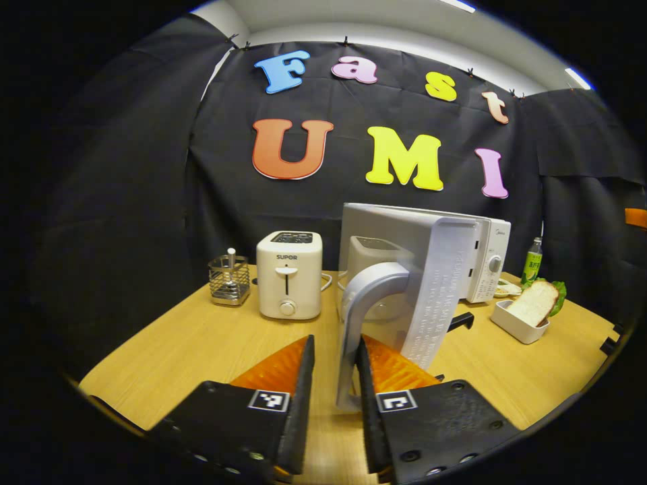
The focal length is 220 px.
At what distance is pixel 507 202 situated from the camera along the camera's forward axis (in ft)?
2.42

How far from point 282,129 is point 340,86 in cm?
34.2

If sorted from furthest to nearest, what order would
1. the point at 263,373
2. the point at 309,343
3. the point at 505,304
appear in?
1. the point at 505,304
2. the point at 309,343
3. the point at 263,373

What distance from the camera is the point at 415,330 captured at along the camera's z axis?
4.16 inches

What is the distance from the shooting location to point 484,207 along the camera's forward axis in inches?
29.66

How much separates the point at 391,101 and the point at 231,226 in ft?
2.87

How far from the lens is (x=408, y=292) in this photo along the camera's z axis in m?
0.11

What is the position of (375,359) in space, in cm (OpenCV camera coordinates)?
(2.7, 7.3, 10.0)

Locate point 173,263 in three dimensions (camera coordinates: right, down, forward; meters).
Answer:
(-0.521, 0.077, 0.611)

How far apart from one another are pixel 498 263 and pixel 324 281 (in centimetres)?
46.0

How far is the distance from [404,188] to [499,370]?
761 mm

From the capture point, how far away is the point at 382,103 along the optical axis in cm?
70.9

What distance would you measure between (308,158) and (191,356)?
74.5cm

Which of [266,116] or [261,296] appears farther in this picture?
[266,116]

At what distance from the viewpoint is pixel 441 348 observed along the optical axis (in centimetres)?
28.0

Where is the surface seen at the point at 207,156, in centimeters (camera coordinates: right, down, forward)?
(-42.7, -35.3, 64.7)

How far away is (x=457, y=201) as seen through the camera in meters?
0.76

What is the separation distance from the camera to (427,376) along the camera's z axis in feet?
0.25

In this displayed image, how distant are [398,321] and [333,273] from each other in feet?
1.72

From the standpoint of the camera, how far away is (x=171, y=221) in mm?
593

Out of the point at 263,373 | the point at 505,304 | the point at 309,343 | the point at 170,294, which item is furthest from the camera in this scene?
the point at 170,294

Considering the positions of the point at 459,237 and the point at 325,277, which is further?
the point at 325,277

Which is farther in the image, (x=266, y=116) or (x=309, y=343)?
(x=266, y=116)
